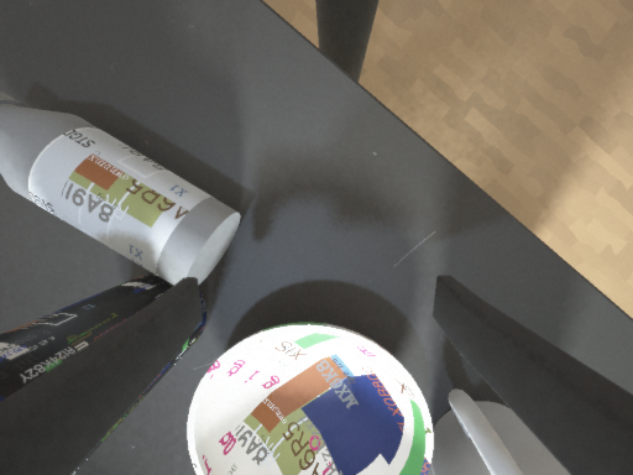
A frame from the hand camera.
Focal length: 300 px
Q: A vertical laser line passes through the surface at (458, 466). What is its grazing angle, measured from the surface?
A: 4 degrees.
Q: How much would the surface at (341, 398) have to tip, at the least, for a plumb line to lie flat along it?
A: 90 degrees.
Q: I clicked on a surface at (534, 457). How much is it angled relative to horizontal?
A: 87 degrees.
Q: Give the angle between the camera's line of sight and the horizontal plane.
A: 82 degrees.
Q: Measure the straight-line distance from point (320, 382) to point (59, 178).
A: 176 millimeters.
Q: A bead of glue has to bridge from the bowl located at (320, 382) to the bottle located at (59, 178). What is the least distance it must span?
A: 36 millimeters.
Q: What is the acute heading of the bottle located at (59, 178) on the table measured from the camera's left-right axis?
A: 31 degrees.
